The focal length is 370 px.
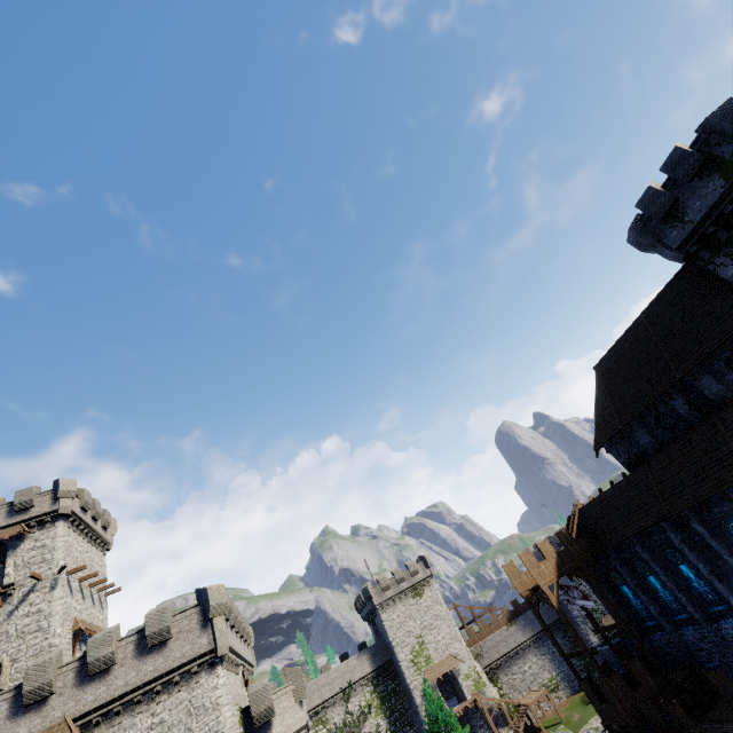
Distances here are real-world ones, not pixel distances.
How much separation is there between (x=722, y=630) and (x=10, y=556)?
50496 millimetres

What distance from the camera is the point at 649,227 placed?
76.1 ft

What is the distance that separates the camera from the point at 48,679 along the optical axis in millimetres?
20469

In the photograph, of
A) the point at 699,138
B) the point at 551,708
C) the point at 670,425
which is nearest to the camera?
the point at 699,138

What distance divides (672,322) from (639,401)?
19.4 ft

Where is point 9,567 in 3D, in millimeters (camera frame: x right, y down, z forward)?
(-27880, 15708, 28641)

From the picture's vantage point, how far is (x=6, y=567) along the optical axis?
2861 cm

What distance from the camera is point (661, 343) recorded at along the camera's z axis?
2580 cm

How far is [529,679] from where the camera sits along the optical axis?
51.0 meters

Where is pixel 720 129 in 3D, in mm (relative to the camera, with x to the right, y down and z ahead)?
(18452, -12311, 19078)

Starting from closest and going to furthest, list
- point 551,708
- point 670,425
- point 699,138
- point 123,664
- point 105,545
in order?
point 699,138, point 123,664, point 670,425, point 105,545, point 551,708

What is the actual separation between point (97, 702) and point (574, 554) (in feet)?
106

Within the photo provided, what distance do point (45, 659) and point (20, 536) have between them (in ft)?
45.5

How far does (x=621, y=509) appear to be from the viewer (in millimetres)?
27594

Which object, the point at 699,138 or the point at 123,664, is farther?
the point at 123,664

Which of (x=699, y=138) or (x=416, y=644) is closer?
(x=699, y=138)

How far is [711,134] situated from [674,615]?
99.8 ft

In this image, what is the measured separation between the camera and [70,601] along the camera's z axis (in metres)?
29.4

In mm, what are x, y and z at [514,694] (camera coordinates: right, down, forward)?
(20336, 44989, 50250)

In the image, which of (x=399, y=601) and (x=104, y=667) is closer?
(x=104, y=667)

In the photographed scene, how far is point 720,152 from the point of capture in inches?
767

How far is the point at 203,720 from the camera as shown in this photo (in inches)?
821

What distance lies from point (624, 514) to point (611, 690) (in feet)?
35.6
